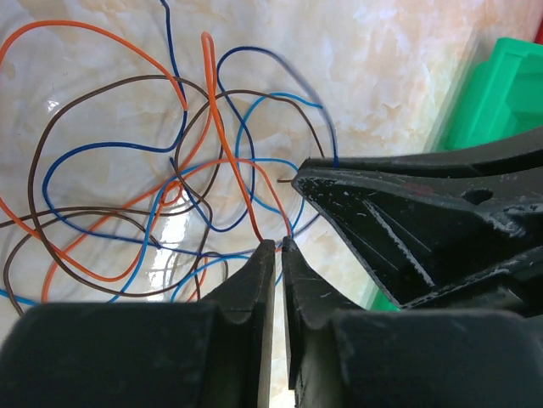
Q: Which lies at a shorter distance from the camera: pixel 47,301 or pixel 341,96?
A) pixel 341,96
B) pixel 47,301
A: B
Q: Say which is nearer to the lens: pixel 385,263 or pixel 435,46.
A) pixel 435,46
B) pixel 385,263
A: B
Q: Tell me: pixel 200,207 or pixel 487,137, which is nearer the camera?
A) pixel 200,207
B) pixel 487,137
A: A
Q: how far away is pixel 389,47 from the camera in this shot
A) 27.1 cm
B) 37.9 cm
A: A
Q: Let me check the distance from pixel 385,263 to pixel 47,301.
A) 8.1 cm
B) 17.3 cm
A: B
